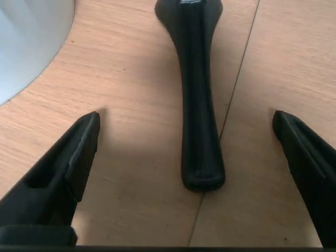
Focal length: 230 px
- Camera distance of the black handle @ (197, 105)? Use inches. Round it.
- about 5 inches
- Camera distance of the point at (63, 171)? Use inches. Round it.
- about 3 inches
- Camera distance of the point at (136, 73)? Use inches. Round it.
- about 5 inches
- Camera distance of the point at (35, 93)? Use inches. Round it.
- about 5 inches
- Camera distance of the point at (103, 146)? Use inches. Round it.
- about 5 inches
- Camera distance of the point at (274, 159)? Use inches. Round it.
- about 5 inches
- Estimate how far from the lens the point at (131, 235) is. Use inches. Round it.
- about 4 inches
